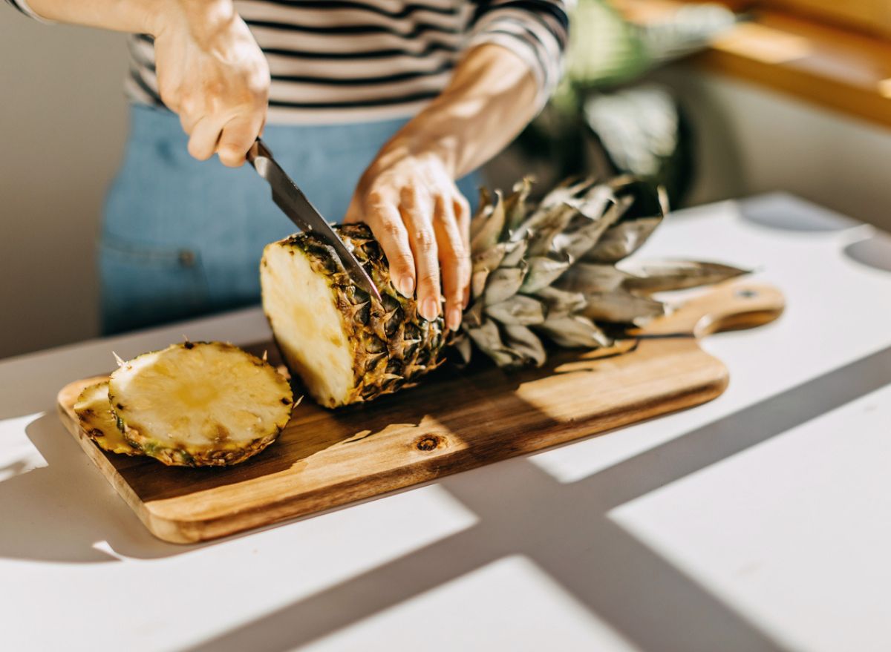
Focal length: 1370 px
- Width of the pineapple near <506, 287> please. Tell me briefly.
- Approximately 107 mm.
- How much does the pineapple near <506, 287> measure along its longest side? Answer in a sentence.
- It's about 292 mm long.
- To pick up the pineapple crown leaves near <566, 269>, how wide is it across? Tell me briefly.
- Best guess: 117 mm.
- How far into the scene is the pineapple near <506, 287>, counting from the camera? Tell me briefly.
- 840 mm.
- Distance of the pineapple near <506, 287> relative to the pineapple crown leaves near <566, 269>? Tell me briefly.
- approx 51 mm
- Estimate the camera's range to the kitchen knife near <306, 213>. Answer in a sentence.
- The depth is 809 mm.
